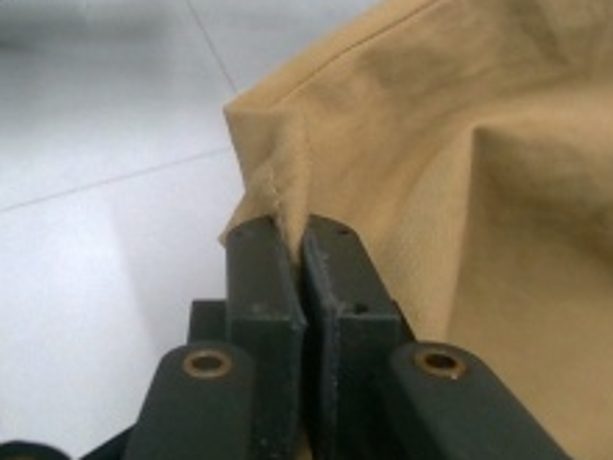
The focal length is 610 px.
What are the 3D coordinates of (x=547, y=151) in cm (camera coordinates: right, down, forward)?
(6.6, -2.2, 17.7)

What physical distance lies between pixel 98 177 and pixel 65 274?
44mm

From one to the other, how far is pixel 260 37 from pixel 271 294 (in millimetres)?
214

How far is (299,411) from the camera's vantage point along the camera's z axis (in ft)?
0.26

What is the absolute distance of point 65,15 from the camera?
0.28 meters

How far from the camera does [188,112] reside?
0.24m

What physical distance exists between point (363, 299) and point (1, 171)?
189mm

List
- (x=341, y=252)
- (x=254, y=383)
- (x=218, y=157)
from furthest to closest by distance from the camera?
(x=218, y=157) > (x=341, y=252) > (x=254, y=383)

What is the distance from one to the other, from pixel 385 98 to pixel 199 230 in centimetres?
8.2

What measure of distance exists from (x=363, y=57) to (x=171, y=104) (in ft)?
0.39

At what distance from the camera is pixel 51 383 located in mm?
171

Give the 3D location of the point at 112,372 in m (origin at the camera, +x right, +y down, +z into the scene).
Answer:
(-0.058, 0.043, 0.175)

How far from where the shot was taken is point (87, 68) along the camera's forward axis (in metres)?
0.26

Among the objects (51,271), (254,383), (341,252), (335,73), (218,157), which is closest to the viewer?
(254,383)

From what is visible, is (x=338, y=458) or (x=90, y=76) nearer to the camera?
(x=338, y=458)

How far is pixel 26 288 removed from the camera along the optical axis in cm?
19.0

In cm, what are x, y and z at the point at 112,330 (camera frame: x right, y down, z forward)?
(-6.1, 3.1, 18.3)

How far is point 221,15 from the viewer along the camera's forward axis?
0.28 m

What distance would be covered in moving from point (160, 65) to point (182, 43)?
1.8 cm

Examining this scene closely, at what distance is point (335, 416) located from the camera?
7.8 cm

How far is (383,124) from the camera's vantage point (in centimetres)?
16.3

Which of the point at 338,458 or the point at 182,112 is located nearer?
the point at 338,458

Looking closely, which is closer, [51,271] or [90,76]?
[51,271]
